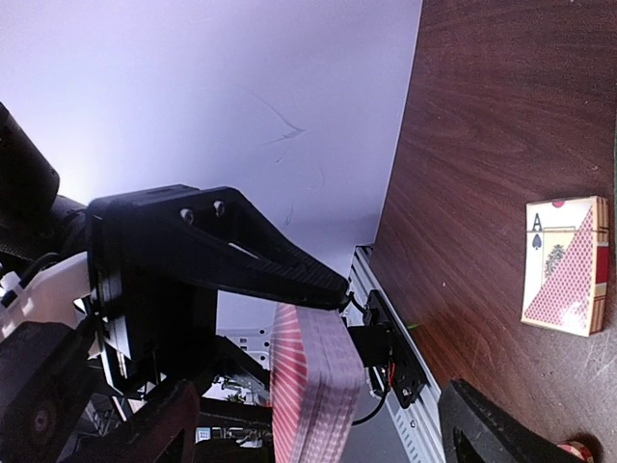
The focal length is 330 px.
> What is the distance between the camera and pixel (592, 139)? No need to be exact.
168 millimetres
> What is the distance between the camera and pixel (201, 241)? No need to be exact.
104 millimetres
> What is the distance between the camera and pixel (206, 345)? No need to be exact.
167 millimetres
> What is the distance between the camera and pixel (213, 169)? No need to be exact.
522 millimetres
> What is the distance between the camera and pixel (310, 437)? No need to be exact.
80 millimetres
